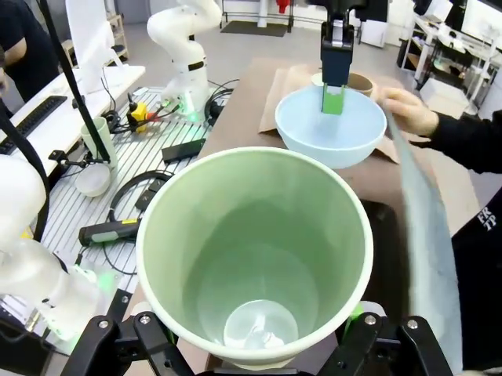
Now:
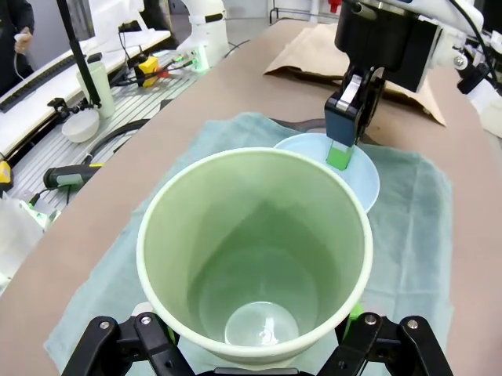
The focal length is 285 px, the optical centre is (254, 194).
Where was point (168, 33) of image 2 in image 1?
[143, 69]
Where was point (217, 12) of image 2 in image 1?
[199, 60]
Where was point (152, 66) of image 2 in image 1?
[143, 113]
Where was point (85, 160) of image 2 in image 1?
[108, 215]
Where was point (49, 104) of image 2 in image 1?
[50, 157]
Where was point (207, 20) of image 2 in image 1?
[190, 68]
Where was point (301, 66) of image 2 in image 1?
hidden
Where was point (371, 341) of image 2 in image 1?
on the gripper
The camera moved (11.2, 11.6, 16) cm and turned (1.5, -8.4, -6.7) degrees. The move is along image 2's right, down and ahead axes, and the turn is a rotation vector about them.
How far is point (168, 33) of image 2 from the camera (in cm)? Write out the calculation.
Match in image 1: (143, 69)
Lens distortion: too large to triangulate
Depth by eye ≈ 108.3 cm
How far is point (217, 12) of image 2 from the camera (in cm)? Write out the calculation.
Match in image 1: (199, 60)
Lens distortion: too large to triangulate
Depth by eye ≈ 73.9 cm
